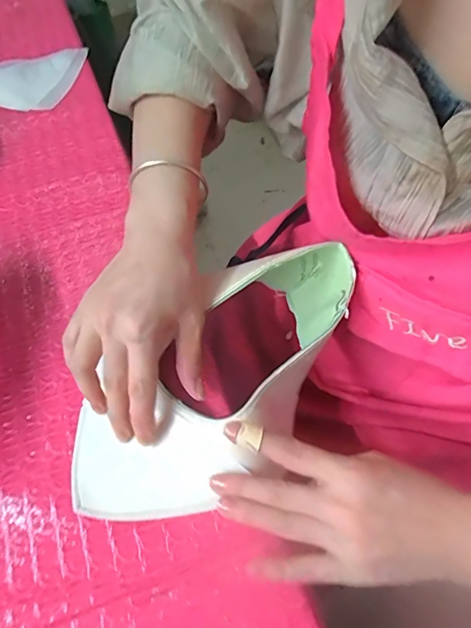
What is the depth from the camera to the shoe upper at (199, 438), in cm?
30.4
